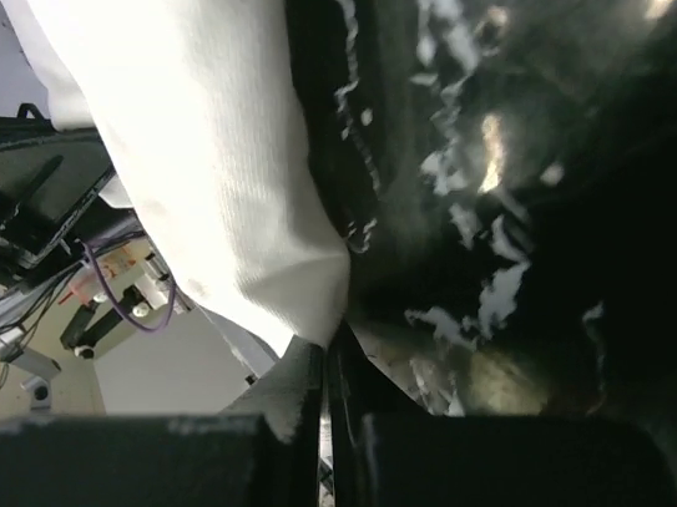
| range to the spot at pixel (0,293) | 241 millimeters |
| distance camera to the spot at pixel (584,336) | 65 millimeters |
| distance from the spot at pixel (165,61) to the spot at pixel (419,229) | 56 millimeters |
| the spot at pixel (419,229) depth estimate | 83 millimeters |
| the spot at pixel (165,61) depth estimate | 89 millimeters |
